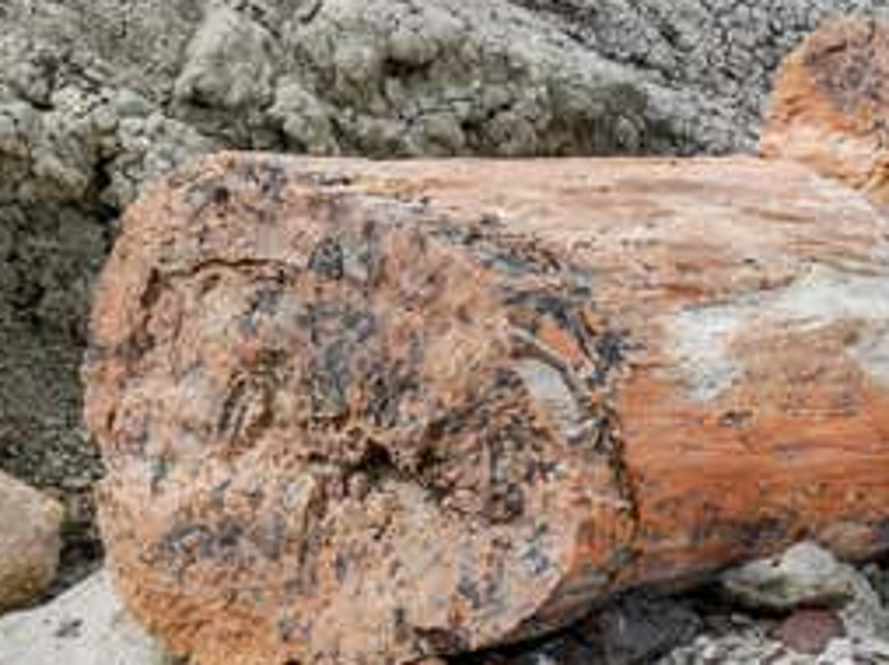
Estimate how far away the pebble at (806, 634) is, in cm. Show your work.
Edges: (775, 631), (844, 631)
Actual size ≈ 13.3 cm
Size in pixels = 844 - 775 = 69 px
Focal length ≈ 1880 px
Depth = focal length × actual size / size in pixels = 1880 × 13.3 / 69 = 362.4 cm
